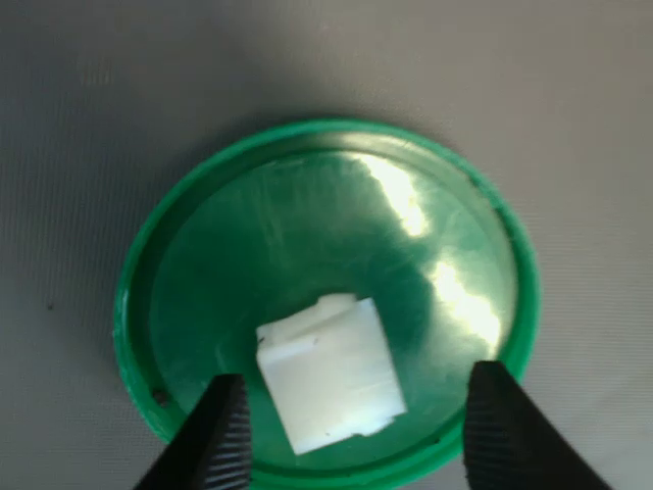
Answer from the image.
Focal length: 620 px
30 centimetres — is the spot at (x=612, y=377) closer than that to the camera?
Options: Yes | No
Answer: Yes
5.6 centimetres — is the white terminal at pixel (x=330, y=373) closer than that to the camera?
Options: Yes | No
Answer: No
8 centimetres — is the lid at pixel (x=275, y=235) closer than that to the camera?
Options: No | Yes
Answer: No
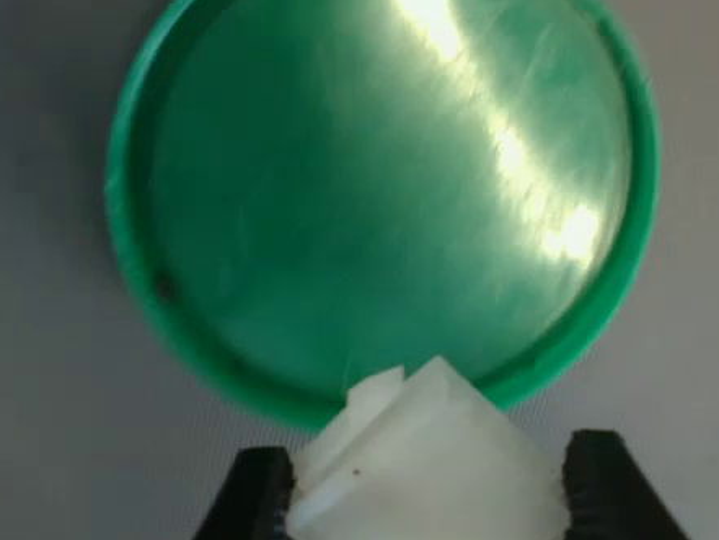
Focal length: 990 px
6.8 centimetres — is the spot at (x=186, y=354) closer than that to the camera?
Options: No | Yes
Answer: No
10 centimetres — is the green lid at pixel (x=379, y=146) closer than that to the camera?
Options: Yes | No
Answer: No
30 centimetres — is the spot at (x=129, y=276) closer than that to the camera?
Options: No | Yes
Answer: Yes
